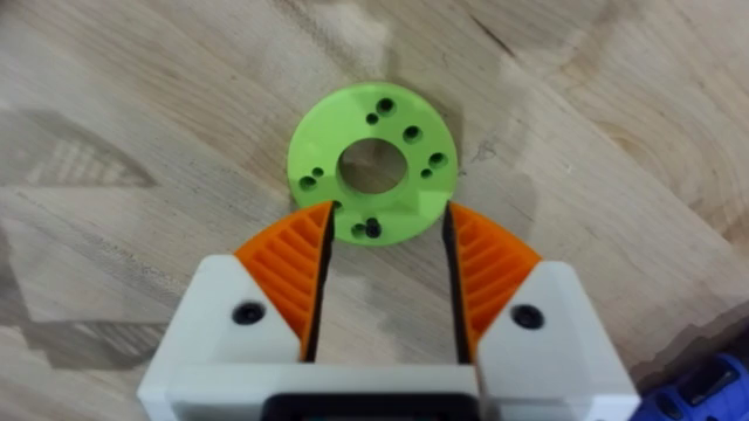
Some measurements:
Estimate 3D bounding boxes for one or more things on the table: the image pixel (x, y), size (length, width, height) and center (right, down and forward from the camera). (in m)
- green plastic disc: [394, 114]; [0.088, 0.084, 0.021]; [0.001, -0.026, 0.235] m

